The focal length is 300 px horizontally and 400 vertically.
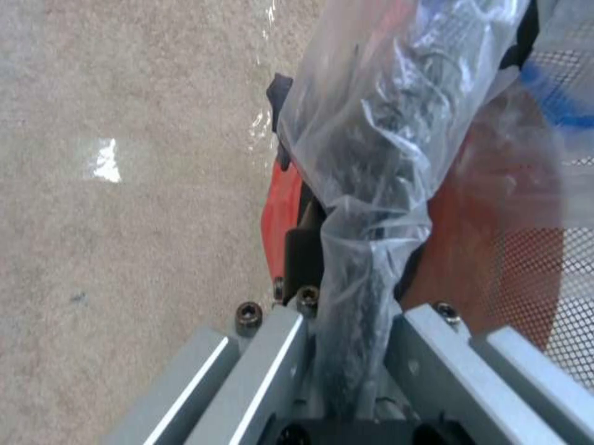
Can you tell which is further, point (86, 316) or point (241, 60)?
point (241, 60)

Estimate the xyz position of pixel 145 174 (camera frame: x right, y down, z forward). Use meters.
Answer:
(-0.197, -0.043, 0.389)

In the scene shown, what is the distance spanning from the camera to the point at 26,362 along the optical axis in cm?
34.5

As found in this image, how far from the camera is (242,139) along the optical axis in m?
0.434

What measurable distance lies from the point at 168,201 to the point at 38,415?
236 mm

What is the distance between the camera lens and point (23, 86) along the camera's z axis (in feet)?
1.150

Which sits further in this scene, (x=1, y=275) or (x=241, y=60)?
(x=241, y=60)

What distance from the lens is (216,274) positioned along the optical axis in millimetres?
409

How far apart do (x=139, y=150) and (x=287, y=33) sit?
0.833 feet

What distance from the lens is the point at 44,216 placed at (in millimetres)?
353

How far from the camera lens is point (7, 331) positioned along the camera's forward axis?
13.41 inches

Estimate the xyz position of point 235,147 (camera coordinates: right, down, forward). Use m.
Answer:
(-0.088, -0.077, 0.430)

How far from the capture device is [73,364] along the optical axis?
1.164ft

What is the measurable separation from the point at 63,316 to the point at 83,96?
20.2cm

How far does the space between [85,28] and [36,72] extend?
0.069m

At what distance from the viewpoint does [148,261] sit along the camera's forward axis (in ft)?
1.255

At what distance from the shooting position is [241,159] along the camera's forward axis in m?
0.432

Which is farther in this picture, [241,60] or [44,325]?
[241,60]

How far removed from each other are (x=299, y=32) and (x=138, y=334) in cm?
39.8

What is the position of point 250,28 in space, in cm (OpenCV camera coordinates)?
(-7.0, -21.3, 44.9)

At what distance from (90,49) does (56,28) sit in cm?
3.8
